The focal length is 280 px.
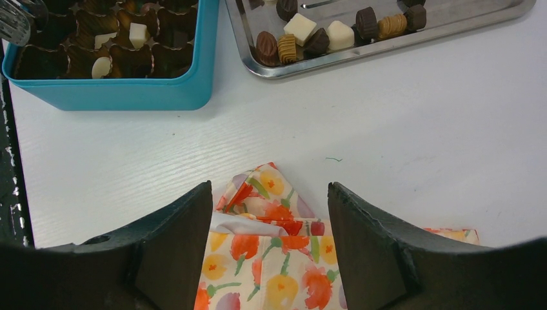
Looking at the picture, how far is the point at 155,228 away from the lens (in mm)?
85

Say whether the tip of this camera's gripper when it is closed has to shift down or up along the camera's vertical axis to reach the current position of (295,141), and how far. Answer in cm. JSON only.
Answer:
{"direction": "up", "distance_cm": 3.2}

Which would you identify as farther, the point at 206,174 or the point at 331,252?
the point at 206,174

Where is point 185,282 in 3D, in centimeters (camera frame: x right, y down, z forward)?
(-3.2, 4.7, 10.3)

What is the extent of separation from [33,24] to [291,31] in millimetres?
264

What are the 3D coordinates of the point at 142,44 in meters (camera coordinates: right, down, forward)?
(-0.137, -0.118, 0.294)

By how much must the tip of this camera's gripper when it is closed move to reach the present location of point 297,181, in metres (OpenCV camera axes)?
(0.027, 0.008, 0.131)

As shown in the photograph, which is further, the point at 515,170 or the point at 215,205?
the point at 515,170

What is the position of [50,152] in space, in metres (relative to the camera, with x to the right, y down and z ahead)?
(-0.238, -0.004, 0.297)

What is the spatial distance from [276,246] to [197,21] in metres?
0.218

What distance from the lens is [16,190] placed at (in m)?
0.286

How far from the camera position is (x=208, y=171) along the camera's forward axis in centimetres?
28.6

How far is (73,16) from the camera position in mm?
293

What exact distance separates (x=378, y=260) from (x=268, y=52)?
0.268 metres

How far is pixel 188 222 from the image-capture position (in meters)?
0.107

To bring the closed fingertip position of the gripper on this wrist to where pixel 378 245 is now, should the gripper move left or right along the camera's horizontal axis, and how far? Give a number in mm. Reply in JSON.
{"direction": "right", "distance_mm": 32}

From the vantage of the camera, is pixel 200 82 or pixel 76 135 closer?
pixel 200 82

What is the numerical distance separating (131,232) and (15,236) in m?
0.291

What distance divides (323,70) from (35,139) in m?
0.326

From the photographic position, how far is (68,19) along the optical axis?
0.295m

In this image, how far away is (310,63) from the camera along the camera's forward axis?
0.302 m

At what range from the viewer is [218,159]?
0.289 metres

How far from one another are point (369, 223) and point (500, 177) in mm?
270

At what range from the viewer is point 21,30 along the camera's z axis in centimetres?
24.0

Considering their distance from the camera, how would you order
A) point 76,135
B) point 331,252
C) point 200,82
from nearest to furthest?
point 331,252 < point 200,82 < point 76,135

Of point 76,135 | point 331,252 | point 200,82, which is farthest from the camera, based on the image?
point 76,135

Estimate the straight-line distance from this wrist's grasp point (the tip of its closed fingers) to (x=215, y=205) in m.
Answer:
0.110
